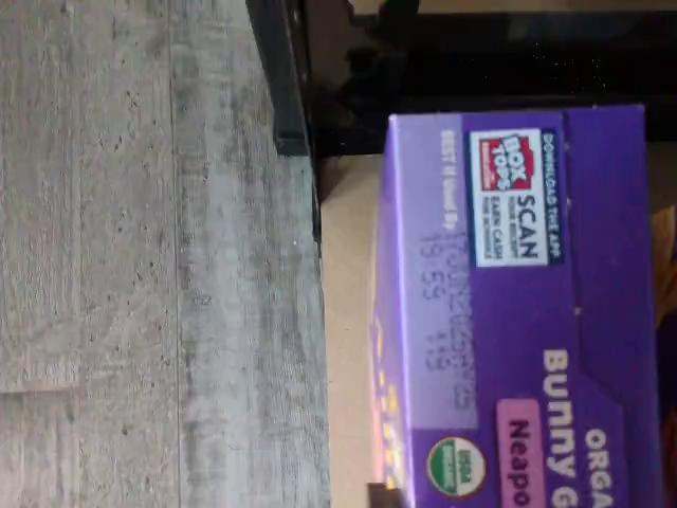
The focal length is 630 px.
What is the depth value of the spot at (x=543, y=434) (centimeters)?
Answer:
10.9
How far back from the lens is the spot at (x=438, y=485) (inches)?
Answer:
4.3
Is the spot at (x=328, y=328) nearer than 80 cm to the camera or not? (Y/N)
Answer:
Y
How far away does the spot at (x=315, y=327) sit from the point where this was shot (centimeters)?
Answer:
38.4
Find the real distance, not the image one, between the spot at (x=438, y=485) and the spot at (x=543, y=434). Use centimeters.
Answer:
2.0
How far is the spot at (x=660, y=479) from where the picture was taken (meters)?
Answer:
0.109
